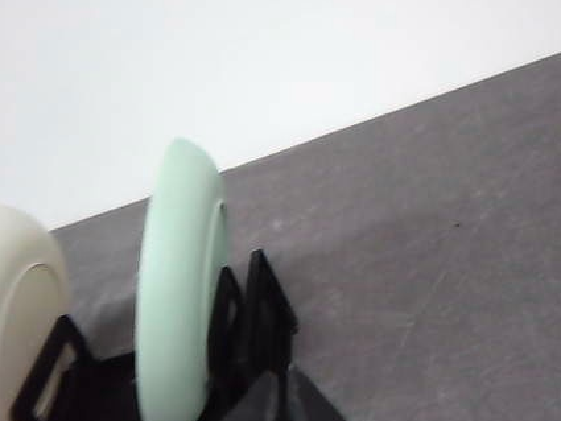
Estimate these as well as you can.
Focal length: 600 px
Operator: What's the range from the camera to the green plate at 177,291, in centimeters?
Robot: 31
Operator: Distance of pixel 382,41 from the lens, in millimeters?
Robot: 720
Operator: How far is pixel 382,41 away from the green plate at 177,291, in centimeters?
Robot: 51
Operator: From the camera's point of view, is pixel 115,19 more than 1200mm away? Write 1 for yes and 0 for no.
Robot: 0
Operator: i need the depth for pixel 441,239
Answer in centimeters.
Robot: 50
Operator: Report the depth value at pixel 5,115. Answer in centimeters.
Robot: 78
